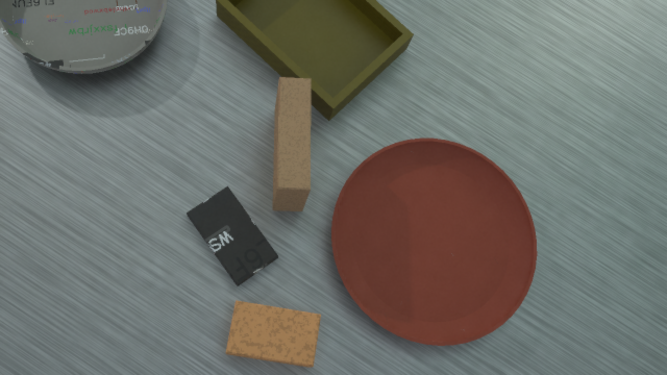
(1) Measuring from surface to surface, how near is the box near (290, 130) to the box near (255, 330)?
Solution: 6.2 centimetres.
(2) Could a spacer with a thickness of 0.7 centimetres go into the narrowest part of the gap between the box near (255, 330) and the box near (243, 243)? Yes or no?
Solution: Yes.
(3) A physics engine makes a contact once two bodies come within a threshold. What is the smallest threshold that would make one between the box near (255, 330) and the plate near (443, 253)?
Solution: 2.2 centimetres.
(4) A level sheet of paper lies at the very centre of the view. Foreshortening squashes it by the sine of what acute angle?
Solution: 71°.
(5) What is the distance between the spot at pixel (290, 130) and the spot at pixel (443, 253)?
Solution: 12.9 centimetres.
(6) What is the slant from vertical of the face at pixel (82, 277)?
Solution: 90°.
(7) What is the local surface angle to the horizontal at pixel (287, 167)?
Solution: 0°.
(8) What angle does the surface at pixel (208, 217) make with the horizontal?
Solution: 0°.
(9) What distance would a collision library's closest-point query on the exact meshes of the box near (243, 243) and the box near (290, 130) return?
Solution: 1.5 centimetres.
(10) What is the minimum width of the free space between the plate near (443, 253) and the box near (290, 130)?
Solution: 1.9 centimetres.
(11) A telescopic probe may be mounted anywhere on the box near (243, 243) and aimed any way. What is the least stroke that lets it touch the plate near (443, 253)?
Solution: 3.3 centimetres.
